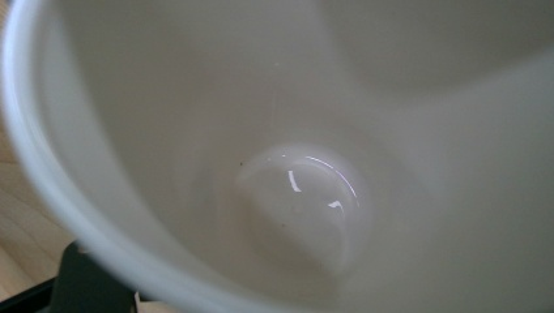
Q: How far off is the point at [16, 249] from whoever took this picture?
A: 15.2 cm, roughly.
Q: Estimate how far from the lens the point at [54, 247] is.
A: Estimated at 15.4 cm.
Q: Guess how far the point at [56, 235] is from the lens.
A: 15.8 cm or so.
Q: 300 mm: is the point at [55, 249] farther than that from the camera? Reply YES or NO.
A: NO
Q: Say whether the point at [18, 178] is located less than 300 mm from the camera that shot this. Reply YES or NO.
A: YES
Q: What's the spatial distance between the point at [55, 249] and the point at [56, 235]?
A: They're about 0.8 cm apart.
